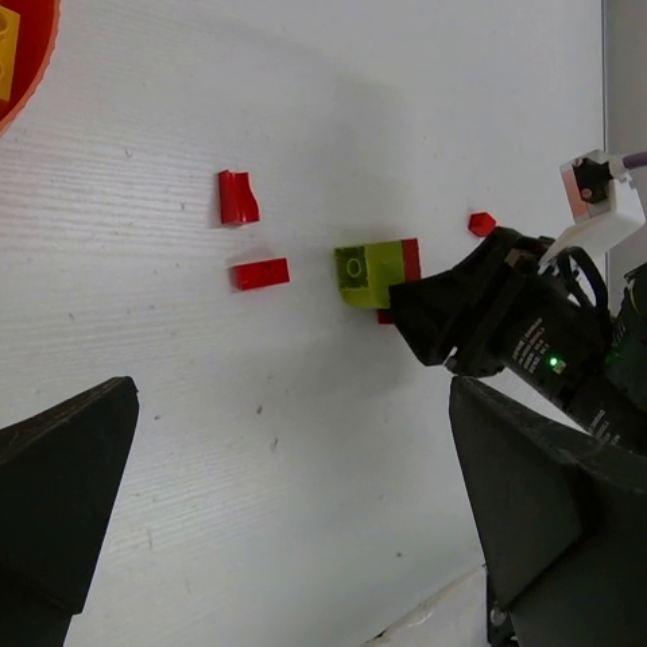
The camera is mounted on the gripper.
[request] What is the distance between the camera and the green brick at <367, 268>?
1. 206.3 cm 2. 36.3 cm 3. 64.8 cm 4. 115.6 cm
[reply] 2. 36.3 cm
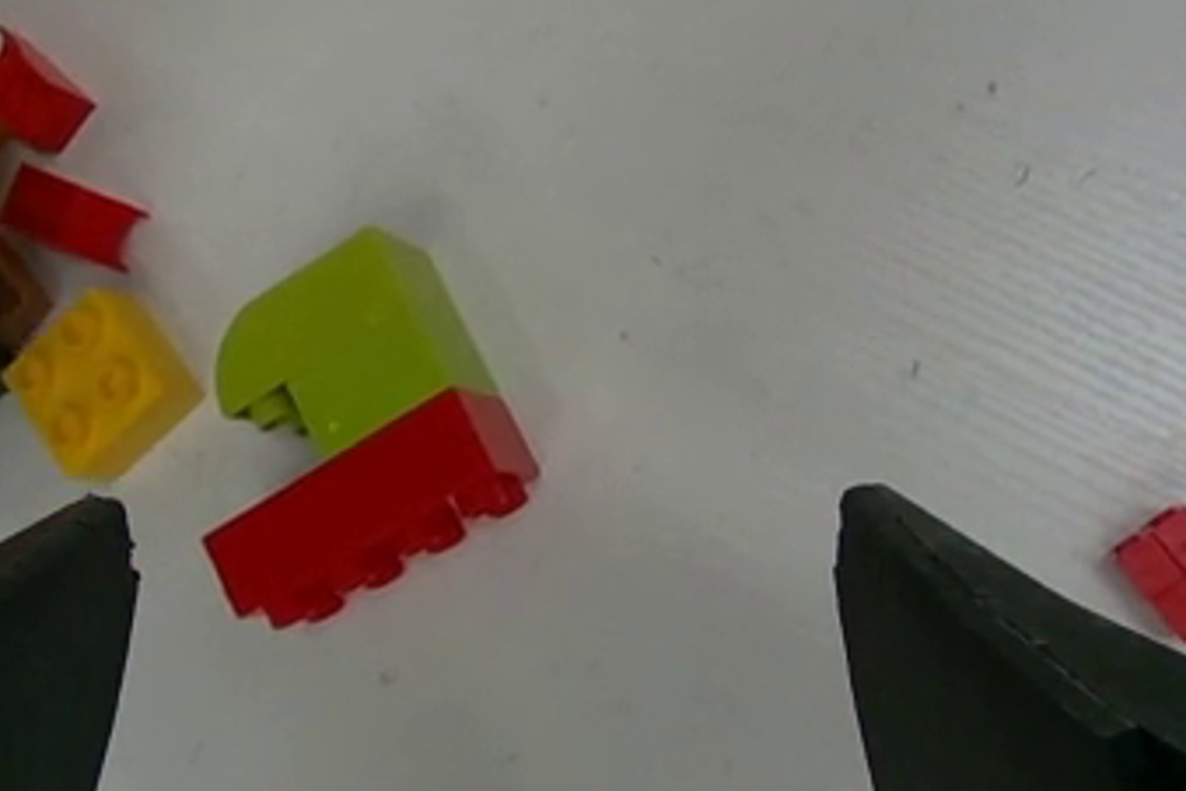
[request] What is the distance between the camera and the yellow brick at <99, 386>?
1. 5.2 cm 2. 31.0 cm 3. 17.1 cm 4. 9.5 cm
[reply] 2. 31.0 cm
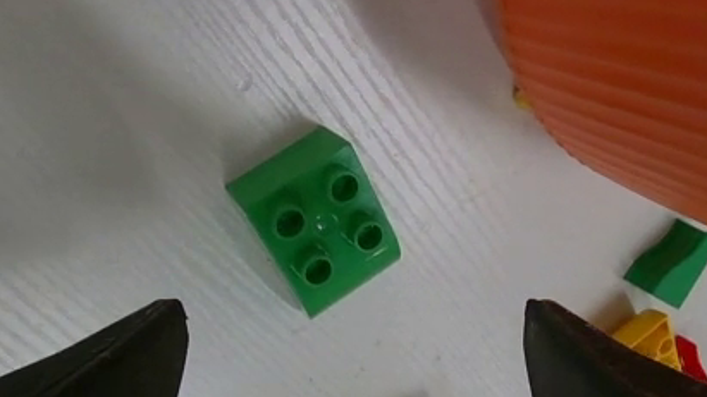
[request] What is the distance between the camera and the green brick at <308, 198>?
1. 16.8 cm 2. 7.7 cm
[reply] 1. 16.8 cm
